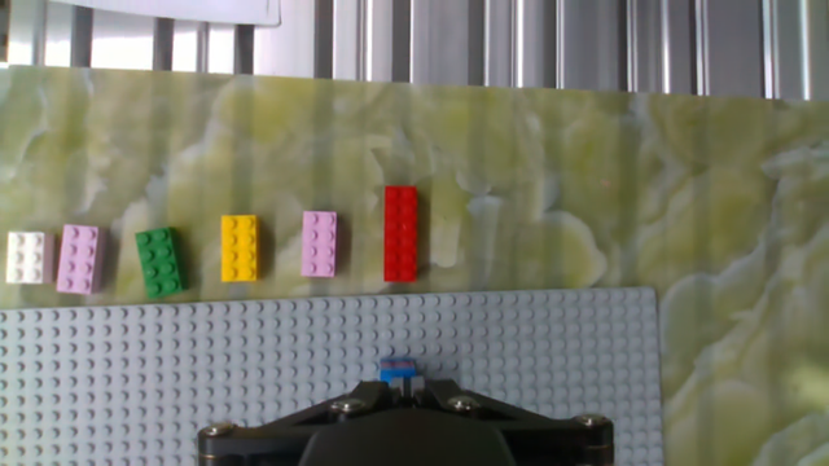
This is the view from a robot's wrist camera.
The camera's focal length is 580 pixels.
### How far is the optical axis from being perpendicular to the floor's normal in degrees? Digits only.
85

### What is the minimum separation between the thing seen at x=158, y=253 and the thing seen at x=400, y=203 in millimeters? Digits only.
93

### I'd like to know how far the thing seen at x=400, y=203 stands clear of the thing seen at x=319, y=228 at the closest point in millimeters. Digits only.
24

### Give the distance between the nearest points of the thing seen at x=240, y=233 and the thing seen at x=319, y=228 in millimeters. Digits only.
20

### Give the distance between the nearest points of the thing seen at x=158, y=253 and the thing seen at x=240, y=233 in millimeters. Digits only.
16

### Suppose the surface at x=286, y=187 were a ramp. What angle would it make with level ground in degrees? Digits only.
0

